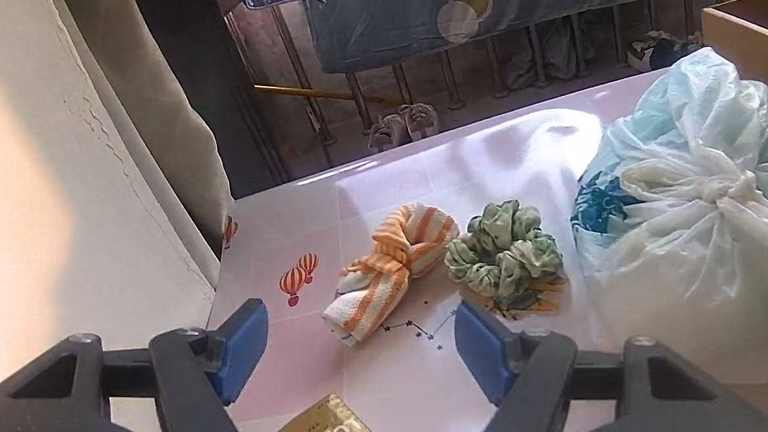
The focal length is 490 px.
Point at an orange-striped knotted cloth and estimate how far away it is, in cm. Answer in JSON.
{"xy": [390, 266], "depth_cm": 36.6}
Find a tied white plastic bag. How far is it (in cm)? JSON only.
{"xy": [729, 240], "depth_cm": 20.3}
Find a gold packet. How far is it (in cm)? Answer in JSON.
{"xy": [328, 423], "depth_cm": 27.3}
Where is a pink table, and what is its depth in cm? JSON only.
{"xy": [292, 233], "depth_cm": 51.0}
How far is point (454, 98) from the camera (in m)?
1.59
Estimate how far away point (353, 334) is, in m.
0.34
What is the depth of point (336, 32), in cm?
142.1
